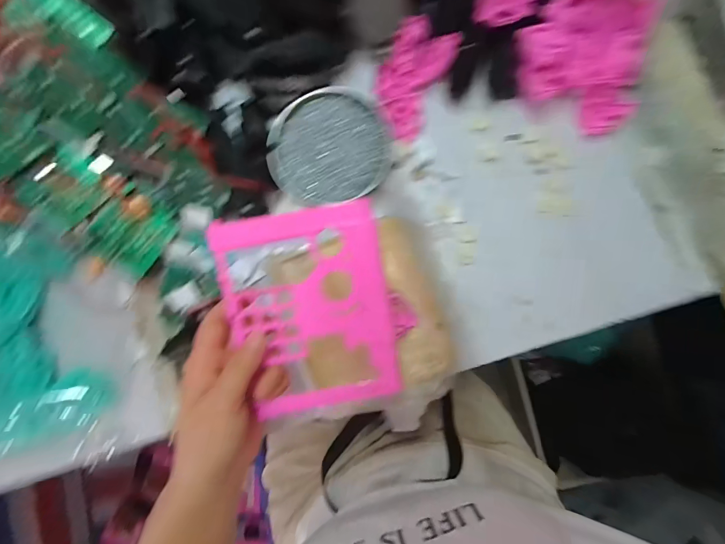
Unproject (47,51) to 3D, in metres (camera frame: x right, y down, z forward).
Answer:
(-0.302, -0.212, 0.316)

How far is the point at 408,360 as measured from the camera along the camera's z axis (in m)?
0.349

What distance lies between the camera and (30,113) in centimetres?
32.8

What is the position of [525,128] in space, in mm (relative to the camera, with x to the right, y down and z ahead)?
(190, -167, 383)

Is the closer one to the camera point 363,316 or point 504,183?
point 363,316

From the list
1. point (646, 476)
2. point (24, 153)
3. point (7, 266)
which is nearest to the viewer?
point (24, 153)

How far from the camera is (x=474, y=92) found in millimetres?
390

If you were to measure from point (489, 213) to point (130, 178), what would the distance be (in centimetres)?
40.2

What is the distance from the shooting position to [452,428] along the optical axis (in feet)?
1.312

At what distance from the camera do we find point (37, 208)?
0.342 m

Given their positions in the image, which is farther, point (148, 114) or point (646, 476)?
point (646, 476)

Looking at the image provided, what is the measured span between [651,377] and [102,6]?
115.4 cm

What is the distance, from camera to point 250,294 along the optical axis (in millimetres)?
262

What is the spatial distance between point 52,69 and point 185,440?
0.373m

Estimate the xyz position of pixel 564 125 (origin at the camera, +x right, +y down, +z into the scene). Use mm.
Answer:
(231, -167, 377)

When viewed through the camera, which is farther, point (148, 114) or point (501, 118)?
point (501, 118)

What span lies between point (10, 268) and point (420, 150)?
18.99 inches

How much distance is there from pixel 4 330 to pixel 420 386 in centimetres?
46.1

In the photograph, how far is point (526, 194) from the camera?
37.8 centimetres

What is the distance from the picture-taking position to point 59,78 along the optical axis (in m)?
0.325

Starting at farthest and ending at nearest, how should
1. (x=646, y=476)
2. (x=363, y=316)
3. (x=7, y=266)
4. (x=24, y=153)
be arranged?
1. (x=646, y=476)
2. (x=7, y=266)
3. (x=24, y=153)
4. (x=363, y=316)

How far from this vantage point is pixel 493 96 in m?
0.388

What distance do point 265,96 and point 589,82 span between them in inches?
14.35
